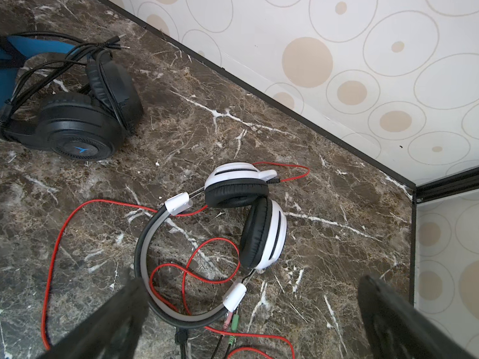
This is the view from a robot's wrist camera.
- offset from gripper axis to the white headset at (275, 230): right: 3.1 cm, down: 12.2 cm
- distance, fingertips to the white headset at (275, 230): 20.5 cm
